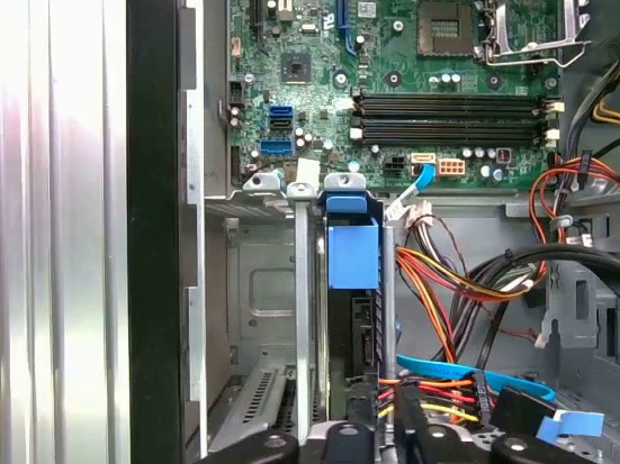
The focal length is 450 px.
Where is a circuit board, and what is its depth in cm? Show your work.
Location: (391, 33)
Opposite edges: (231, 78), (558, 78)
Size in pixels = 558 - 231 = 327 px
Real size ≈ 24.3 cm
Depth = focal length × real size / size in pixels = 450 × 24.3 / 327 = 33.4 cm
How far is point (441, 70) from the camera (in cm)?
32.7
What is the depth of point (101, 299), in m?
0.333
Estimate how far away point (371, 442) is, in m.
0.107
